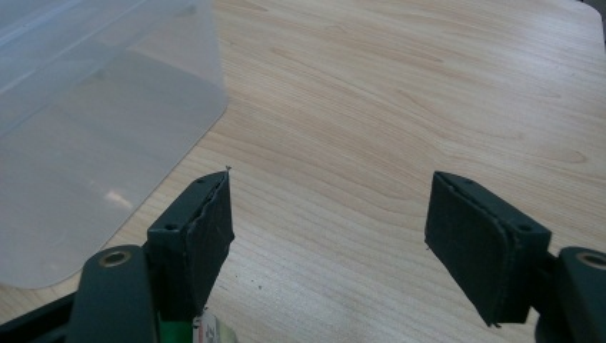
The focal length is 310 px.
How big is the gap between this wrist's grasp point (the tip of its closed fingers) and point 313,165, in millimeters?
98

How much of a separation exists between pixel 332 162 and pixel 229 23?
18.9cm

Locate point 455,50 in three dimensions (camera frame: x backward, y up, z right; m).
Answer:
(-0.287, 0.112, 0.142)

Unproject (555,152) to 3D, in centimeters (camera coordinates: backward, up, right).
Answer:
(-22.2, 1.4, 18.2)

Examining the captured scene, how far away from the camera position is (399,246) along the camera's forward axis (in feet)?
0.590

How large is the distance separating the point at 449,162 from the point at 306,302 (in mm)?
135

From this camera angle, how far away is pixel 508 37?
302 mm

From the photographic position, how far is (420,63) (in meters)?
0.275

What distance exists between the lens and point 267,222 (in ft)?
0.611

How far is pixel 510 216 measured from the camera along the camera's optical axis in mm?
70

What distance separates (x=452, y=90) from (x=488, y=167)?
3.06 inches

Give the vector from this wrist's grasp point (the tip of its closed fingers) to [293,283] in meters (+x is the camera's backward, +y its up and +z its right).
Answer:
(-0.054, -0.054, -0.014)

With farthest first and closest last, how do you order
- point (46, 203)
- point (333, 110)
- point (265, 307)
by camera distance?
point (333, 110) > point (265, 307) > point (46, 203)

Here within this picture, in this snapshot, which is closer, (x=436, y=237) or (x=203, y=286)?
(x=203, y=286)

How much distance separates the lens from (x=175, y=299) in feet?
0.226

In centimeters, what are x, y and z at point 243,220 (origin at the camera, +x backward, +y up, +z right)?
(-18.6, -3.0, -3.5)

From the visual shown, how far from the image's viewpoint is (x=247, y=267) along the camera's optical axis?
0.559 ft

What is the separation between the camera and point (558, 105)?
0.822 ft

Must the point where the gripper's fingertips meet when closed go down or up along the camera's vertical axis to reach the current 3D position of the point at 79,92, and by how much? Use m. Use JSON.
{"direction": "up", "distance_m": 0.038}

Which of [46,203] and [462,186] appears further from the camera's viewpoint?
[46,203]

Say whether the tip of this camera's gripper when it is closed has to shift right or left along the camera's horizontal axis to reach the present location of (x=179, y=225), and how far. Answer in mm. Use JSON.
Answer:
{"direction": "left", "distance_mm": 36}

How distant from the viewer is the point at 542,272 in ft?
0.214

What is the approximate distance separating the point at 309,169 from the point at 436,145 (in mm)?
95

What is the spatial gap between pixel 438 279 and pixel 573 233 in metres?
0.094

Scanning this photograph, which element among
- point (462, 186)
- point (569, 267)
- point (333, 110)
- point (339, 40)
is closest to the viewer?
point (569, 267)

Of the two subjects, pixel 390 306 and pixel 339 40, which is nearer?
pixel 390 306

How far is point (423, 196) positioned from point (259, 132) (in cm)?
12.0
